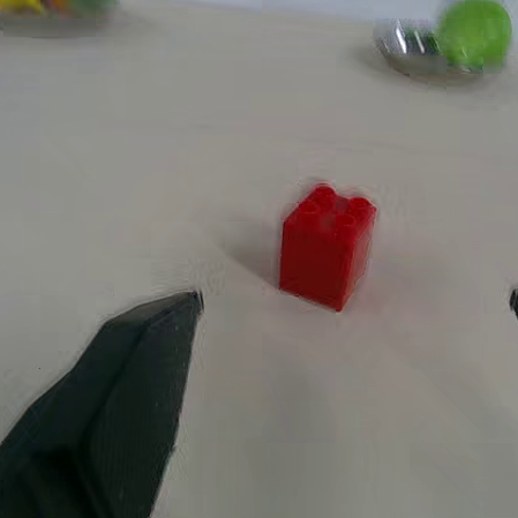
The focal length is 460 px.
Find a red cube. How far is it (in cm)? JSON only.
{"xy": [327, 247], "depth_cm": 18.2}
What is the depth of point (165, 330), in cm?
8.1
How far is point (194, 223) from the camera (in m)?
0.246
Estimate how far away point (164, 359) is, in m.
0.080
